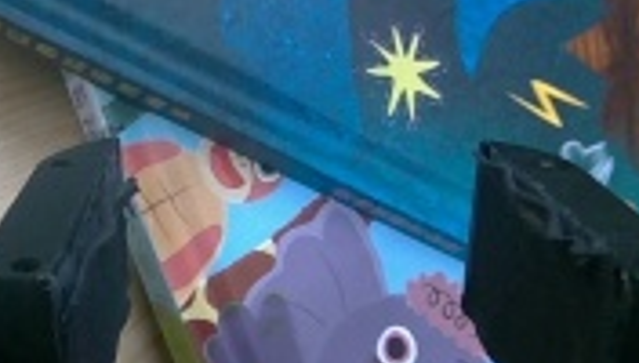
The distance between the lens and the spot at pixel (245, 335) is 134 mm.
The segment joining the spot at pixel (622, 5) and the spot at pixel (241, 139) has a length of 102 mm.
The estimated depth of the spot at pixel (114, 263) from the camera is 90 mm.
In the real scene, the spot at pixel (245, 335) and the spot at pixel (63, 74) are separated by 61 mm, point to point.
Judging by eye, the spot at pixel (484, 114) is 161 mm from the camera.
